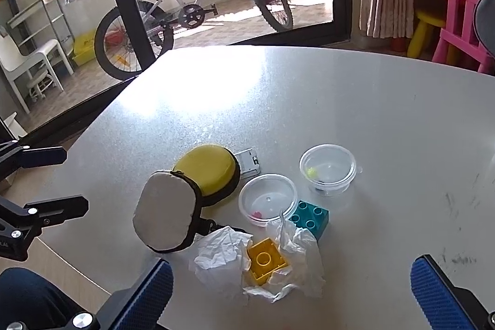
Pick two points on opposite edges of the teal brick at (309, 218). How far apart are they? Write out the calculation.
True span ~ 3.4 cm
Edge pixels: (294, 210), (325, 227)
Span in pixels = sqrt((325 - 294)**2 + (227 - 210)**2) = 35 px
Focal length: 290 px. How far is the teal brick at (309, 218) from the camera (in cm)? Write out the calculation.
Distance = focal length * true span / span in pixels = 290 * 3.4 / 35 = 28.2 cm
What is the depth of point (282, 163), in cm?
34.1
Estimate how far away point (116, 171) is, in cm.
36.8
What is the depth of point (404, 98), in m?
0.402
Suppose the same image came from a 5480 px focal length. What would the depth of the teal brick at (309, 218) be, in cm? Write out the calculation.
Distance = focal length * true span / span in pixels = 5480 * 3.4 / 35 = 532.3 cm
